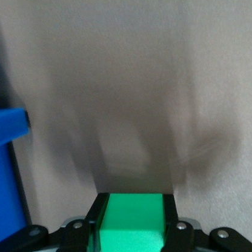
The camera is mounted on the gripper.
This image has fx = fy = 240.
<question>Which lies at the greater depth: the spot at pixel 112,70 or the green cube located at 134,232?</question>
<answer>the spot at pixel 112,70</answer>
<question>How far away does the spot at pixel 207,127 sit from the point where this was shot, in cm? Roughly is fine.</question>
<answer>approx. 13 cm</answer>
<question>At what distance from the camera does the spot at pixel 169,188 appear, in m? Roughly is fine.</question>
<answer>approx. 0.15 m</answer>
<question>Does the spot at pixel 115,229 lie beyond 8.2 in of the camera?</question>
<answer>no</answer>
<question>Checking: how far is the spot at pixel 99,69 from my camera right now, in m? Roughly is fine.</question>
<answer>approx. 0.14 m</answer>
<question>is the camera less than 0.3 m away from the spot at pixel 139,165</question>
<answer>yes</answer>
